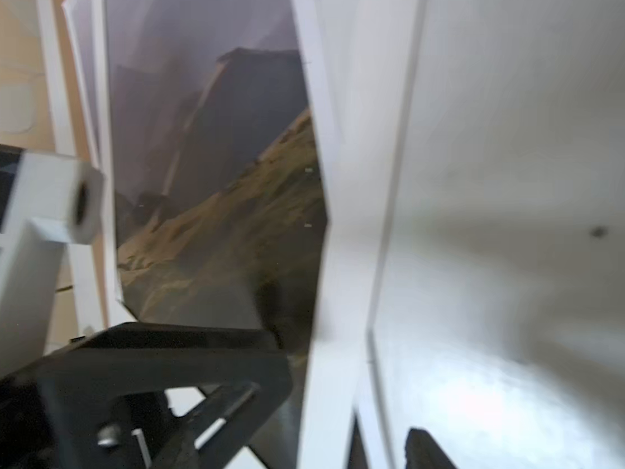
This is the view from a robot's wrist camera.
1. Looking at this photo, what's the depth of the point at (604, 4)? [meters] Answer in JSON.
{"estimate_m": 0.088}
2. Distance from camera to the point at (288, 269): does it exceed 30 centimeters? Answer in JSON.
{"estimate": false}
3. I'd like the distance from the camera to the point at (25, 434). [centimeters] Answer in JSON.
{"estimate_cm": 11.0}
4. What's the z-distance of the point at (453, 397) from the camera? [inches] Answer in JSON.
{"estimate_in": 4.9}
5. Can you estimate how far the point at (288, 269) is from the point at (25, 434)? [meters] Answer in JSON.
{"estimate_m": 0.108}
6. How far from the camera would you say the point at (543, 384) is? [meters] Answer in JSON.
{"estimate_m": 0.106}
